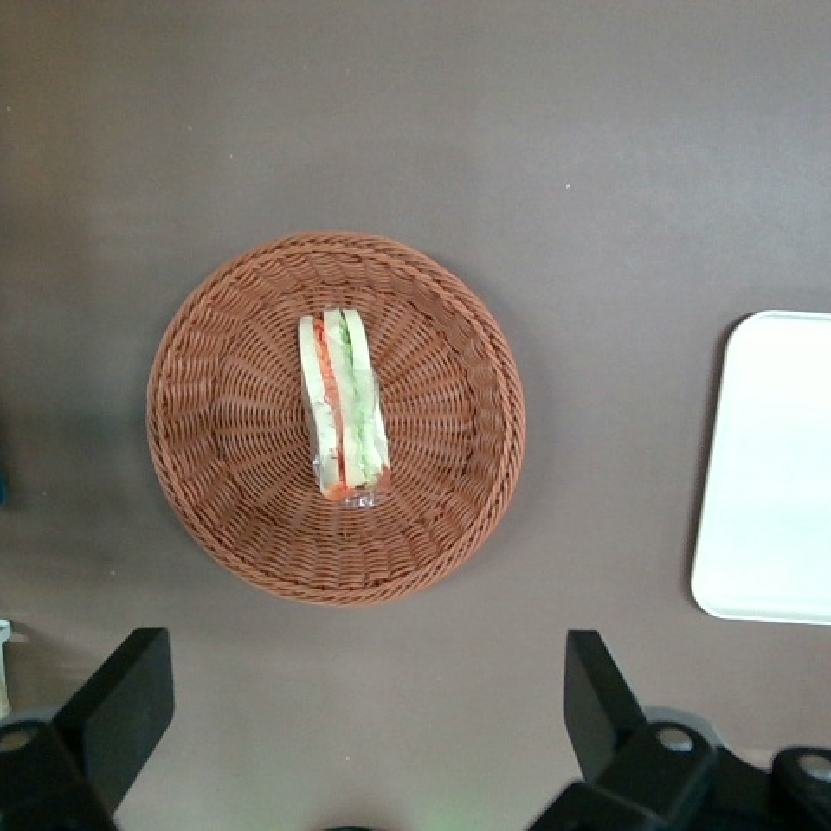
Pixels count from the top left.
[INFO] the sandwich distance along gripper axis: 343 mm
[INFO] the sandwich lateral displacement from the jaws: left: 50 mm
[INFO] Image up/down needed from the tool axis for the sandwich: up
